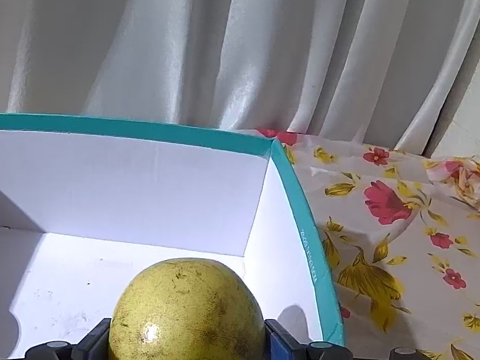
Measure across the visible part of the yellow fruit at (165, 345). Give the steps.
Physical size ≈ 4.9 cm
Edge pixels: (108, 345), (265, 345)
Apparent size = 265 - 108 = 157 px
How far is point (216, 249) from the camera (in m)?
0.31
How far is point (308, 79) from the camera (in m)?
0.45
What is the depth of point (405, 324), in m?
0.27
